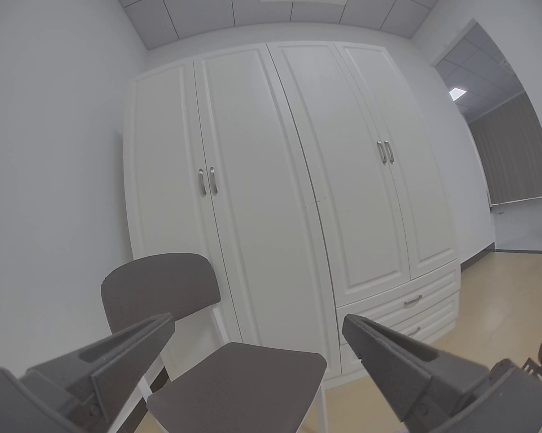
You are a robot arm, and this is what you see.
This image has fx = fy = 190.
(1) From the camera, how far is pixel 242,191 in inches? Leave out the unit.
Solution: 28.4
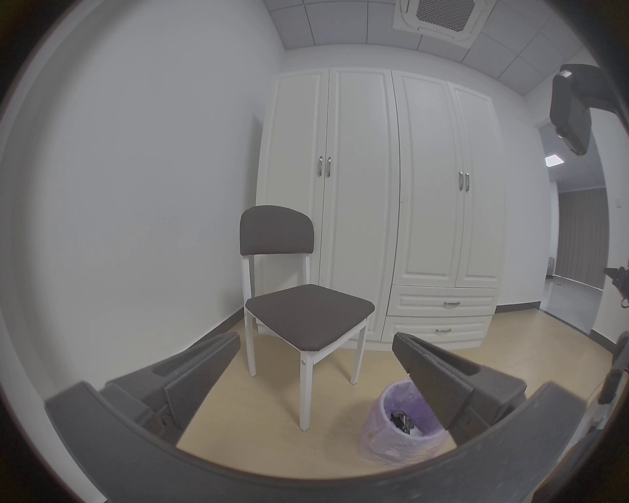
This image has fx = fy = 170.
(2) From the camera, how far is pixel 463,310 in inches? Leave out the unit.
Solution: 31.2
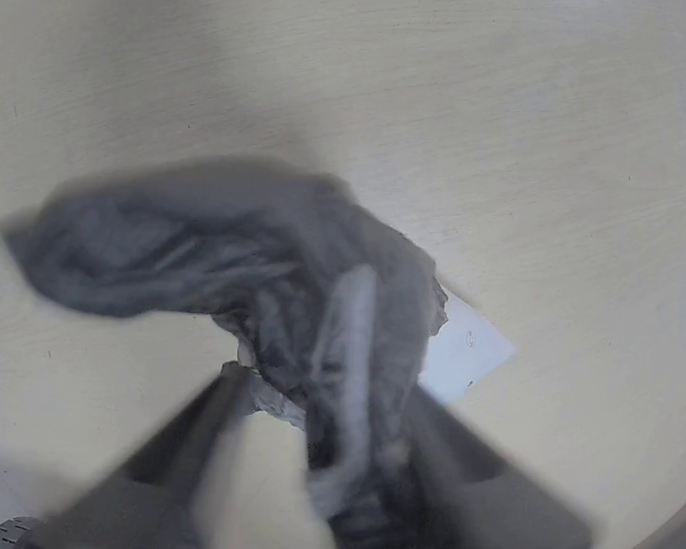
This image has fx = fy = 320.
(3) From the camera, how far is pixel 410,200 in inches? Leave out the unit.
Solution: 7.5
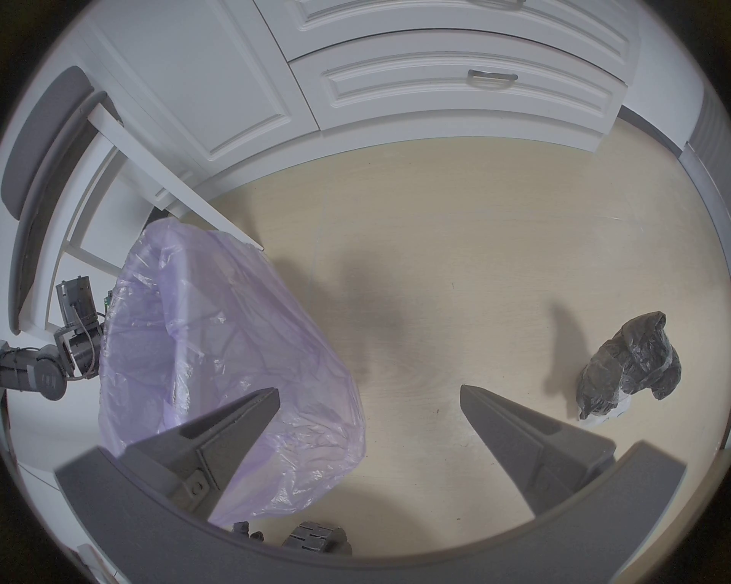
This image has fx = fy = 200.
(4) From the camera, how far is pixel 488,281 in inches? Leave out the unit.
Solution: 10.8
